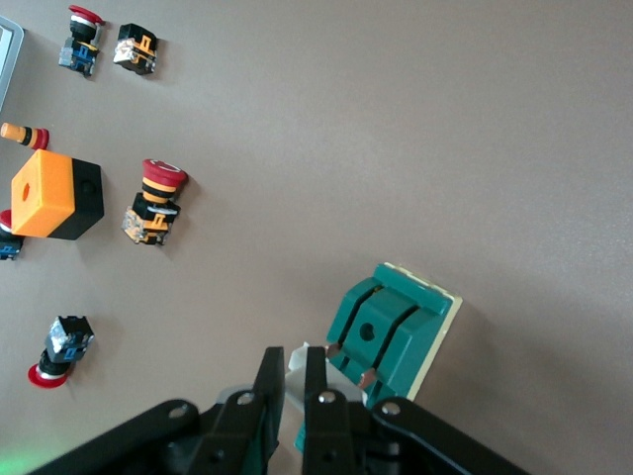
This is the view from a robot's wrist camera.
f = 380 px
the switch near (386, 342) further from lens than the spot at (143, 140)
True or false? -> false
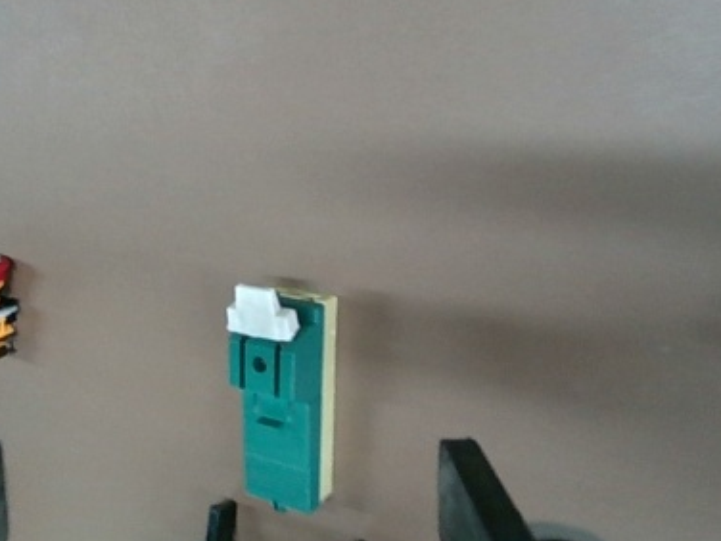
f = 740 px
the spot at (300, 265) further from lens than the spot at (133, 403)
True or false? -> false
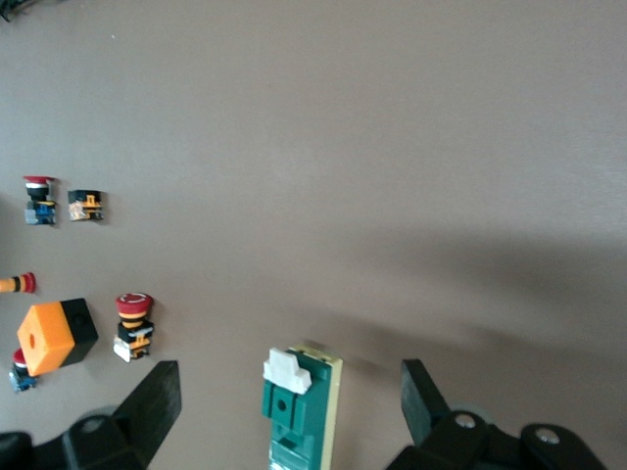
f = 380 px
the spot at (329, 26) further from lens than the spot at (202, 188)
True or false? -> false
